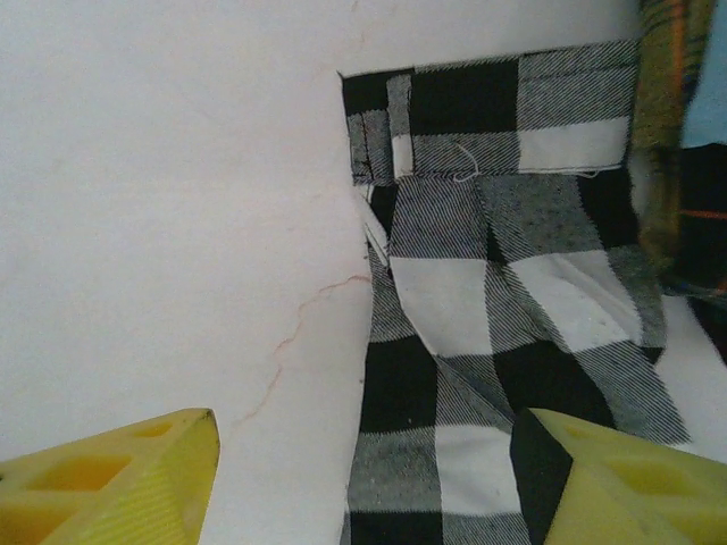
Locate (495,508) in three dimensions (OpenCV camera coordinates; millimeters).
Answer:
(54, 95, 178)

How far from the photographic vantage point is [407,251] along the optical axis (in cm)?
17.2

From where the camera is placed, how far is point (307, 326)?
18.0 centimetres

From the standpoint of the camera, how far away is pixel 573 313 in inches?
6.31

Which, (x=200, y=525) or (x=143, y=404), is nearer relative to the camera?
(x=200, y=525)

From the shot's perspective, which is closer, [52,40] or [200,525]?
[200,525]

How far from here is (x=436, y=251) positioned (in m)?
0.171

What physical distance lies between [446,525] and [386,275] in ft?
0.341

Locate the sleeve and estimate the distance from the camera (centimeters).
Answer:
(489,295), 17.0 centimeters

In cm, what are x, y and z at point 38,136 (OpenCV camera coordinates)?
(-13.5, -5.7, 18.4)

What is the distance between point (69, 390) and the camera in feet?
0.625

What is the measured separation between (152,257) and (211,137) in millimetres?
55

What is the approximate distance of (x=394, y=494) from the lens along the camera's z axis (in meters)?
0.179

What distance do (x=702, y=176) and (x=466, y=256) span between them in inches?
2.99

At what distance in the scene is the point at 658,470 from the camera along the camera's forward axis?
7.0 centimetres

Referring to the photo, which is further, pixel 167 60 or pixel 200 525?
pixel 167 60

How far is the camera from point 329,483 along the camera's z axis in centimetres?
18.3

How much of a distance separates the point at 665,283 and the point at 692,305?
3.8cm
